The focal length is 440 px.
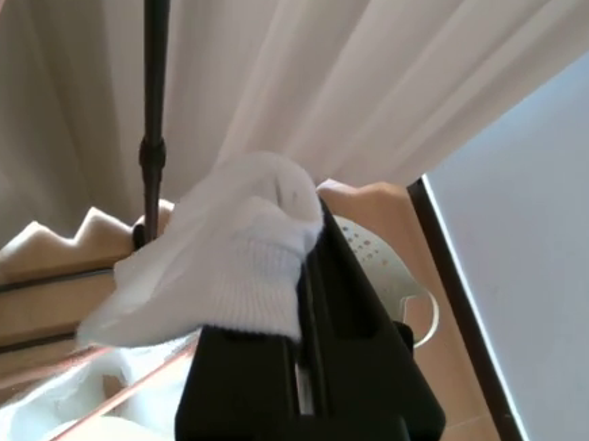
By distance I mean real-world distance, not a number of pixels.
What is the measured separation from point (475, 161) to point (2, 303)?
142.6 cm

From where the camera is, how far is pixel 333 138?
1.15m

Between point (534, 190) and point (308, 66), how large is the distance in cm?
74.7

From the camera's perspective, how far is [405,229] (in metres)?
1.62

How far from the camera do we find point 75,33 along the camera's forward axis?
591 millimetres

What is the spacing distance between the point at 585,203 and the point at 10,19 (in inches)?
48.15

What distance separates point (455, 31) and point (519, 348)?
955 millimetres

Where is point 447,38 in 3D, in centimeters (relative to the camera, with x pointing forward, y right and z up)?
(85.0, 28.4, 34.0)

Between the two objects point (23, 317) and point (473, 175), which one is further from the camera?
point (473, 175)

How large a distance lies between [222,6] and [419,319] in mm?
944

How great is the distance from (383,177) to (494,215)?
1.252 feet

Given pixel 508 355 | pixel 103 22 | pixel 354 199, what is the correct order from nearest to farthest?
pixel 103 22
pixel 508 355
pixel 354 199

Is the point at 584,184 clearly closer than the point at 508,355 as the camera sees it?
Yes

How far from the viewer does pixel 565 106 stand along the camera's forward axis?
3.621ft

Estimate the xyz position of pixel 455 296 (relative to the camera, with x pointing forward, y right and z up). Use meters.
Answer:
(1.542, 0.541, -0.259)

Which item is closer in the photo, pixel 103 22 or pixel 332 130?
pixel 103 22

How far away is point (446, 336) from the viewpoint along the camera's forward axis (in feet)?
5.01

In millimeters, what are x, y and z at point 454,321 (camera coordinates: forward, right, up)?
(1556, 541, -345)

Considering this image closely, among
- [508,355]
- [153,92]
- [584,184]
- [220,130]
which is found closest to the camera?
[153,92]

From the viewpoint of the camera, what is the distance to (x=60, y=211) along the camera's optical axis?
1.05m

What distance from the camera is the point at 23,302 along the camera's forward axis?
114.4cm

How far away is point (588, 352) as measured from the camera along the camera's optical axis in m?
1.16

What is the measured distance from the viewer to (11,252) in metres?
1.18
